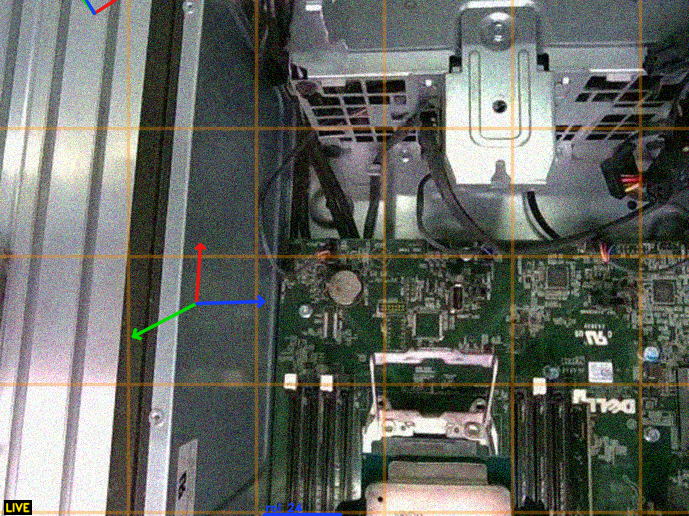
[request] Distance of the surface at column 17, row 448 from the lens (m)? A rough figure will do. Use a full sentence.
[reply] The distance between the lens and the surface at column 17, row 448 is 0.33 m.
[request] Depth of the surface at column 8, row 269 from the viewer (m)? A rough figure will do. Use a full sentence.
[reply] From the viewpoint of this photo, the surface at column 8, row 269 is 0.33 m away.
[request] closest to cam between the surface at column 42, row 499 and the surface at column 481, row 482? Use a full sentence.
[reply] The nearer to the camera, of the surface at column 42, row 499 and the surface at column 481, row 482, is the surface at column 481, row 482.
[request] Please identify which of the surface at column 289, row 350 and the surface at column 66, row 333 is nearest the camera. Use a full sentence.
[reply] Of the surface at column 289, row 350 and the surface at column 66, row 333, the lower depth value goes to the surface at column 289, row 350.
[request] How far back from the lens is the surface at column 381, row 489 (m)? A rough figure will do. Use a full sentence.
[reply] The surface at column 381, row 489 has a depth from the camera of 0.15 m.
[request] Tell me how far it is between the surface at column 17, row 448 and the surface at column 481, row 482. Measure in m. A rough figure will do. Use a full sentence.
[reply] From the surface at column 17, row 448 to the surface at column 481, row 482 it is 0.31 m.
